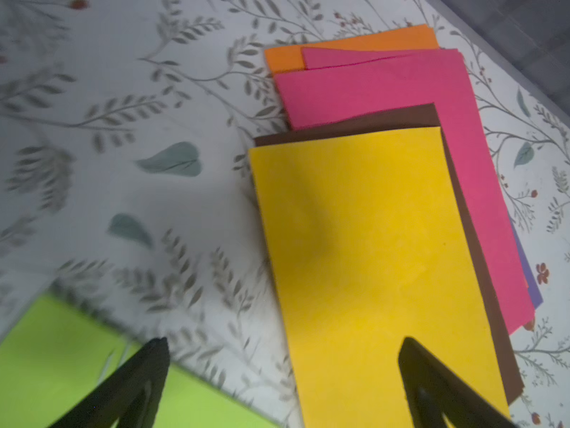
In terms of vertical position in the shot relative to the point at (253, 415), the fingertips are further up.
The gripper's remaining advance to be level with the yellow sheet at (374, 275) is 5.6cm.
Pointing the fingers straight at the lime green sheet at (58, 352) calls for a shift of 9.9cm left and 1.2cm down.
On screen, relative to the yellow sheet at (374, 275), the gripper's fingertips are lower.
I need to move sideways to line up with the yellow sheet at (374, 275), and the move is 5.9cm right.
